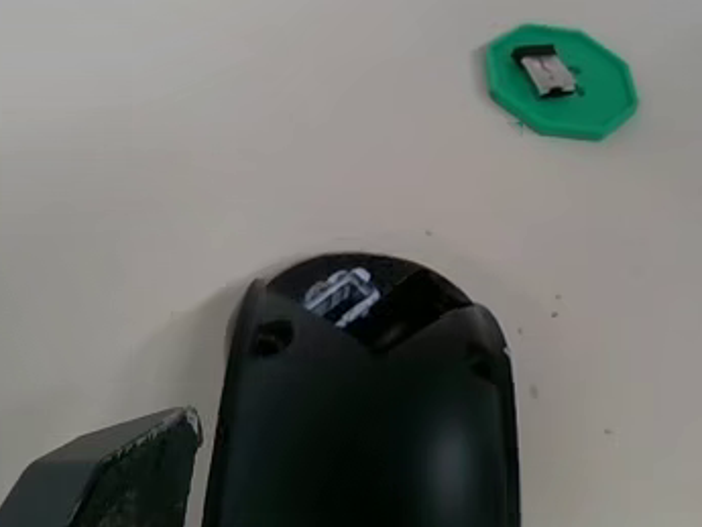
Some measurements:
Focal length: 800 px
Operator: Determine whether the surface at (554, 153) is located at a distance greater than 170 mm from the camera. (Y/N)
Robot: Y
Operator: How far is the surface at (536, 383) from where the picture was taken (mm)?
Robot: 180
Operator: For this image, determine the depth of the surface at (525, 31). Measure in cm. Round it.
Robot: 25
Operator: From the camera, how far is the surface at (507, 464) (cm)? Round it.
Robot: 15
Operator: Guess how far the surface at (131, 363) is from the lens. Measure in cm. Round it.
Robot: 17
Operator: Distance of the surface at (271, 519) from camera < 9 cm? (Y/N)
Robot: N
